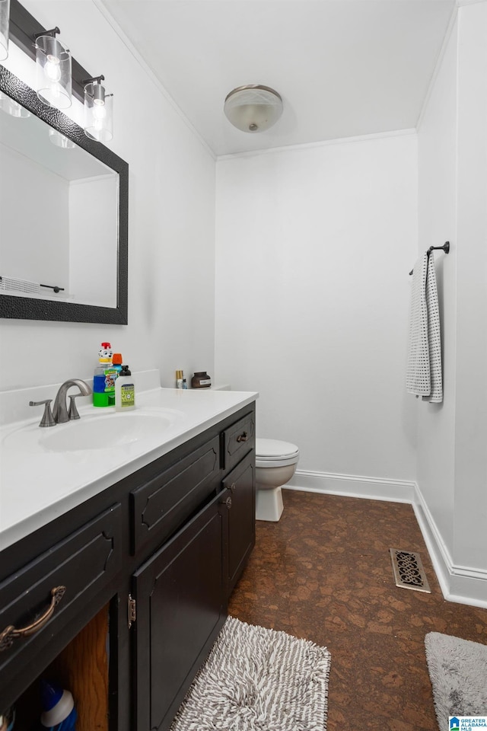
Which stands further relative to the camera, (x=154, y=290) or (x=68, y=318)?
(x=154, y=290)

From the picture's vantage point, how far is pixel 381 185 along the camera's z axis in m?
2.51

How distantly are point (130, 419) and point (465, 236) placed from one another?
60.0 inches

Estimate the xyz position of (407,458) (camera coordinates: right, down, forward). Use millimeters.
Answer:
(1103, 622, 2525)

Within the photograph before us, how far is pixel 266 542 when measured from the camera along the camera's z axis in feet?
6.64

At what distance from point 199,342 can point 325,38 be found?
5.71 ft

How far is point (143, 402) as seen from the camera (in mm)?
1559

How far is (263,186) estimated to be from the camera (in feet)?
8.95

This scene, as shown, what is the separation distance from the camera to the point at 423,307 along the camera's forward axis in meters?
1.89

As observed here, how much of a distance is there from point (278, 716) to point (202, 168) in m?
2.83

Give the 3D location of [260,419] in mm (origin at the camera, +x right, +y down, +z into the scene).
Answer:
(128, 406, 2799)

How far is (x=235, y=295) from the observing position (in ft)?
9.24

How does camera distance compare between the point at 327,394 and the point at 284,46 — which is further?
the point at 327,394

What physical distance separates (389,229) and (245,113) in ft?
3.80

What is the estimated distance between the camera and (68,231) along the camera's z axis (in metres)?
1.36

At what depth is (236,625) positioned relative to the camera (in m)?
1.41

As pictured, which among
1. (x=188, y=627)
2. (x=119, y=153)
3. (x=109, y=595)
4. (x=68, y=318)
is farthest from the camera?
(x=119, y=153)

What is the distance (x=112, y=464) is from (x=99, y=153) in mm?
1315

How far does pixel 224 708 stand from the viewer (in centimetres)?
109

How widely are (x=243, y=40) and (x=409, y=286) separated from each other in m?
1.64

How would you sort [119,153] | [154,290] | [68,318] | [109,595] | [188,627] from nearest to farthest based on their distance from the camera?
1. [109,595]
2. [188,627]
3. [68,318]
4. [119,153]
5. [154,290]

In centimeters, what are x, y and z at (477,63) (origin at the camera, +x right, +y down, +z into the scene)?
(96, -123, 154)
